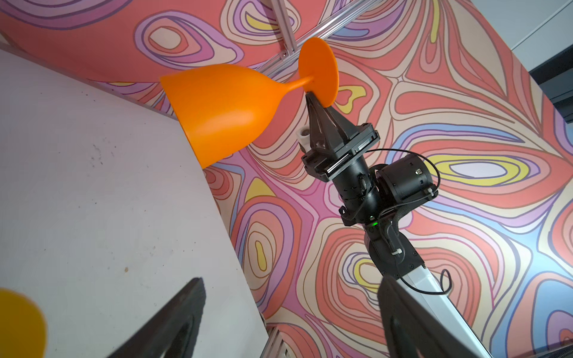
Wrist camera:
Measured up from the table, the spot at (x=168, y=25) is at two hundred one millimetres.
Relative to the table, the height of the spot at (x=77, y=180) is zero millimetres.
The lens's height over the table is three hundred seventy-four millimetres.
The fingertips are three hundred thirty-one millimetres off the table.
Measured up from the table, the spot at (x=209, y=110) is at three hundred eight millimetres.
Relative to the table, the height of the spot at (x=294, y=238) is one hundred seventy-five millimetres.
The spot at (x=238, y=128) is three hundred eighteen millimetres above the table.
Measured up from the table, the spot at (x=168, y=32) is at one hundred ninety millimetres.
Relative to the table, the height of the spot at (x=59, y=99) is zero millimetres.
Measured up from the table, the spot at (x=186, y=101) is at two hundred ninety-nine millimetres.
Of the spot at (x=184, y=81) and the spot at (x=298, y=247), the spot at (x=184, y=81) is higher.
